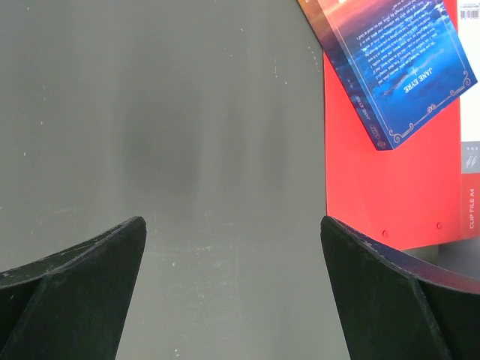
The lateral shift required before the jaws line up with the red book near (397, 180) is twenty centimetres to the right.
From the fingertips, the distance to the blue book near (397, 67) comes to twenty-eight centimetres.
Ignoring sideways offset, the red book near (397, 180) is ahead of the fingertips along the tool axis by fifteen centimetres.
